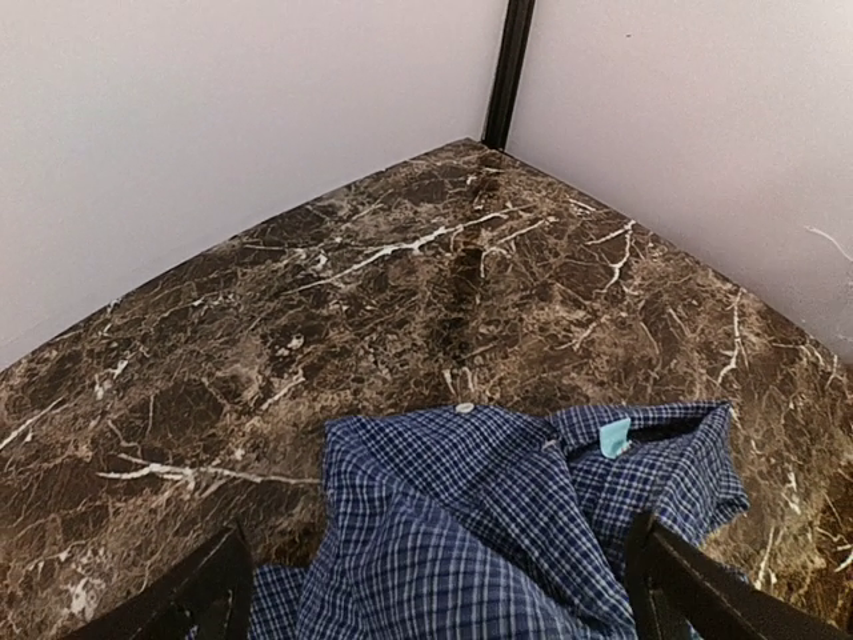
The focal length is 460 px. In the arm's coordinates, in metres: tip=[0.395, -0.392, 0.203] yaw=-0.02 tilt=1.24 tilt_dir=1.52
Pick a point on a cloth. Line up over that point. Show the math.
Cloth: at (409, 570)
Where the gripper would land: (408, 621)
Error right in the picture ≈ 0.001 m
Error up in the picture ≈ 0.023 m
Picture right, in the arm's axes = (cos(yaw), sin(yaw)) = (cos(-0.02), sin(-0.02)) = (1.000, -0.020)
Picture up, in the arm's axes = (-sin(yaw), cos(yaw)) = (0.020, 1.000)
Move = error right * picture right + error up * picture up = 0.001 * (1.000, -0.020) + 0.023 * (0.020, 1.000) = (0.001, 0.023) m
Target = tip + move = (0.395, -0.392) + (0.001, 0.023) = (0.396, -0.369) m
Length of the move = sqrt(0.001^2 + 0.023^2) = 0.023 m
Already lined up (within 0.02 m)? 0.023 >= 0.02, so no
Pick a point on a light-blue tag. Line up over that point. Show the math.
Light-blue tag: at (615, 434)
Where the gripper would land: (408, 621)
Error right in the picture ≈ 0.110 m
Error up in the picture ≈ 0.093 m
Picture right, in the arm's axes = (cos(yaw), sin(yaw)) = (cos(-0.02), sin(-0.02)) = (1.000, -0.020)
Picture up, in the arm's axes = (-sin(yaw), cos(yaw)) = (0.020, 1.000)
Move = error right * picture right + error up * picture up = 0.110 * (1.000, -0.020) + 0.093 * (0.020, 1.000) = (0.112, 0.091) m
Target = tip + move = (0.395, -0.392) + (0.112, 0.091) = (0.507, -0.301) m
Length of the move = sqrt(0.112^2 + 0.091^2) = 0.144 m
Already lined up (within 0.02 m)? 0.144 >= 0.02, so no
